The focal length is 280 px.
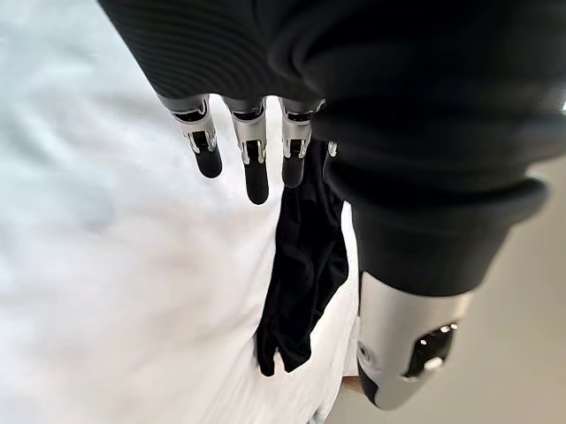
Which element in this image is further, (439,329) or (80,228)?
(80,228)

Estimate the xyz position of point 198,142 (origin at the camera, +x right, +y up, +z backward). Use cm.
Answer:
(-4.9, 4.6, -14.9)

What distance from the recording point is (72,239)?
0.17m

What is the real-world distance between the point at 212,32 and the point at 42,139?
0.471ft

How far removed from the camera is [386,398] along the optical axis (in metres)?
0.09

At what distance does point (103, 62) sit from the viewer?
16.0 cm

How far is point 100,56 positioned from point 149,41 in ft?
0.40

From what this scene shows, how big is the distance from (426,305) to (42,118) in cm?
20.0

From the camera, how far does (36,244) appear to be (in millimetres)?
154

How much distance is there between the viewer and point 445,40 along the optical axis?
4.0 centimetres

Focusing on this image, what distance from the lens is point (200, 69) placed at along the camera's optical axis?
78mm

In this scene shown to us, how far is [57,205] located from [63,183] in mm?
13

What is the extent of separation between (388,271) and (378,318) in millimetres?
17

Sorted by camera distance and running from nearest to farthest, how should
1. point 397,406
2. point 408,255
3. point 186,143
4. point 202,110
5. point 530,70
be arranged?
point 530,70
point 408,255
point 397,406
point 202,110
point 186,143

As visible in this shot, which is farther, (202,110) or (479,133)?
(202,110)

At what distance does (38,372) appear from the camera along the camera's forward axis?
0.534ft

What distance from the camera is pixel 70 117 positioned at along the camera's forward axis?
0.515 feet

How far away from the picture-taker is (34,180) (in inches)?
5.95

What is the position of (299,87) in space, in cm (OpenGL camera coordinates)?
(0.3, 4.3, -8.5)

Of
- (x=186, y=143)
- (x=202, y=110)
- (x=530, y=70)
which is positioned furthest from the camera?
(x=186, y=143)

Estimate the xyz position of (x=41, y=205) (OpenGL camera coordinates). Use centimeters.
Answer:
(-13.7, 1.2, -15.3)

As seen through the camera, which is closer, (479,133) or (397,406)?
(479,133)
